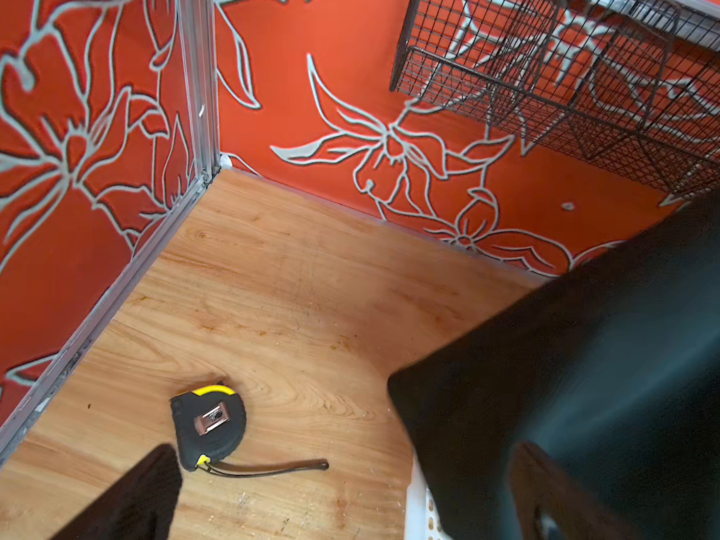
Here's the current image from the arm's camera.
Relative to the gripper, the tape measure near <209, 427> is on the left.
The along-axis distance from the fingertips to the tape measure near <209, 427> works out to 17.8 cm.
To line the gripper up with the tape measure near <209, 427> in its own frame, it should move 13.4 cm left and 20.6 cm down.
